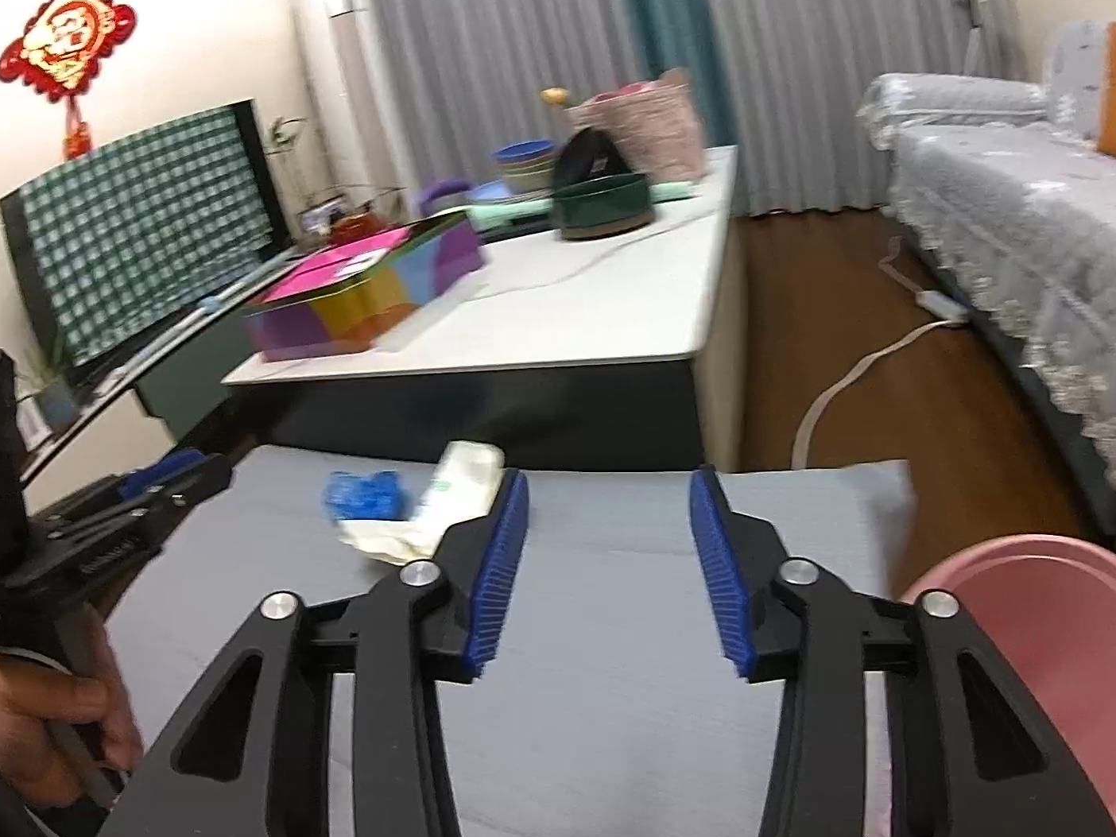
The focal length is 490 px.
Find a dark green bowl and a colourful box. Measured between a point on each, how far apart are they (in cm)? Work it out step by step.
Dark green bowl: pixel (606, 206), depth ≈ 56.8 cm
Colourful box: pixel (345, 296), depth ≈ 40.3 cm
Difference across the image ≈ 27.2 cm
Depth difference = 56.8 - 40.3 = 16.5 cm
Total distance = √(difference across the image² + depth difference²) = √(27.2² + 16.5²) = 31.8 cm
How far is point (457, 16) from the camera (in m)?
1.775
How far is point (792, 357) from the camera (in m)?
1.006
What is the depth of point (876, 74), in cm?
152.0
